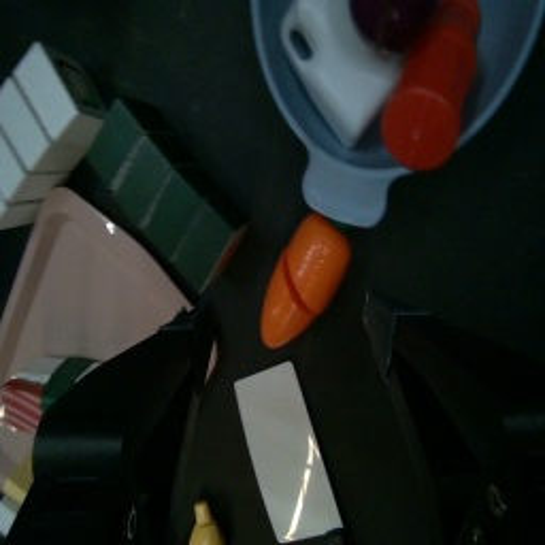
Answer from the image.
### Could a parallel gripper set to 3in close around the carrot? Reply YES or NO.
YES.

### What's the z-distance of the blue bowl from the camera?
7in.

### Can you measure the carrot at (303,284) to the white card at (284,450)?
4in.

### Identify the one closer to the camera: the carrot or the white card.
The carrot.

